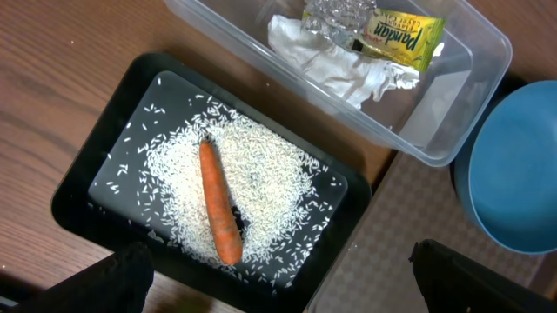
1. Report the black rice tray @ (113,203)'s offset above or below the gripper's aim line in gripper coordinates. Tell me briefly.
It's 102 millimeters down in the gripper's frame.
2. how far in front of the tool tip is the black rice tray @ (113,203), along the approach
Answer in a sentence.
The forward offset of the black rice tray from the gripper's fingertips along the gripper's pointing direction is 174 millimeters.
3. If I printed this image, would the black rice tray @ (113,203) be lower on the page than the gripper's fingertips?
Nope.
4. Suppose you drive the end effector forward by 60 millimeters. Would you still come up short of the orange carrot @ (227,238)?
yep
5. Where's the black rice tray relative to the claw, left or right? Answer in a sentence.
Relative to my fingers, the black rice tray is on my left.
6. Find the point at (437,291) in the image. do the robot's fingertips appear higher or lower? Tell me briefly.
The robot's fingertips are higher in the image.
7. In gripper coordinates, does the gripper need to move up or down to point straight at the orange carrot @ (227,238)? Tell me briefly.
Go down.
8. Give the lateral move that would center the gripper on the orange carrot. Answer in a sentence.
The side offset from the fingertips to the orange carrot works out to 54 millimeters to the left.
